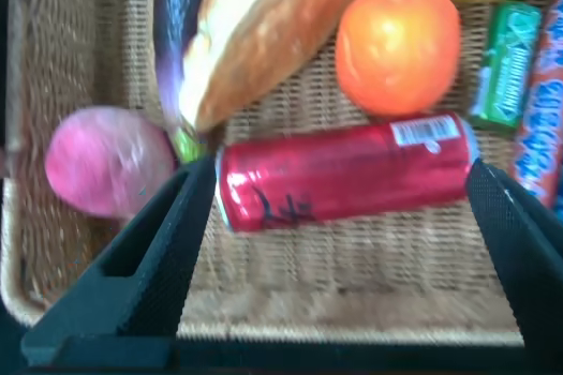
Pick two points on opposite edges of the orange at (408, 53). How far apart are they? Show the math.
Physical size ≈ 7.1 cm
Edge pixels: (336, 53), (459, 53)
Apparent size = 459 - 336 = 123 px
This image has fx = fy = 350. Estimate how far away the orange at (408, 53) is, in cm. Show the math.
Depth = focal length * physical size / apparent size = 350 * 7.1 / 123 = 20.2 cm
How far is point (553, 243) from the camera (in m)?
0.088
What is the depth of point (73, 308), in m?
0.067
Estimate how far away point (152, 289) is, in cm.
7.6
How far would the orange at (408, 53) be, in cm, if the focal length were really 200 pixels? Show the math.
Depth = focal length * physical size / apparent size = 200 * 7.1 / 123 = 11.5 cm
